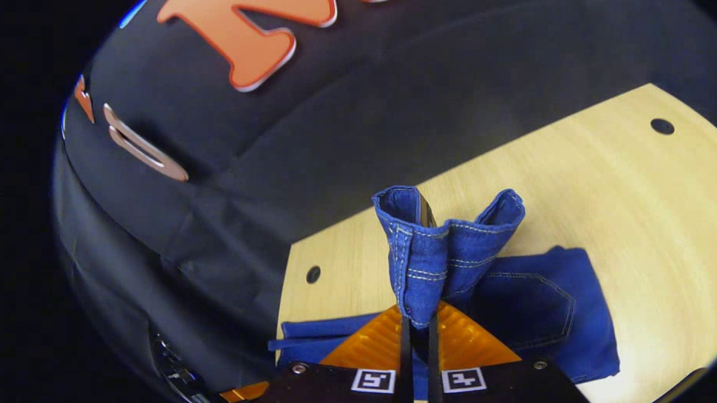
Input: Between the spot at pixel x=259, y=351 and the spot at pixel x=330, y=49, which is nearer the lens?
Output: That's the spot at pixel x=330, y=49.
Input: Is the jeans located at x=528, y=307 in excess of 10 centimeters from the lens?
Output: Yes.
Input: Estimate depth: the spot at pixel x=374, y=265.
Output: Approximately 51.9 centimeters.
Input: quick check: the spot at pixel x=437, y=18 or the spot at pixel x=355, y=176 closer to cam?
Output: I'd say the spot at pixel x=437, y=18.
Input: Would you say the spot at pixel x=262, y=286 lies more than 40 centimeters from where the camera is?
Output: Yes.
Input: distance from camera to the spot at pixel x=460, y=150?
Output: It's roughly 45.5 centimeters from the lens.
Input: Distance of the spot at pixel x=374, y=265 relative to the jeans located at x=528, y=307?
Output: About 33.8 centimeters apart.
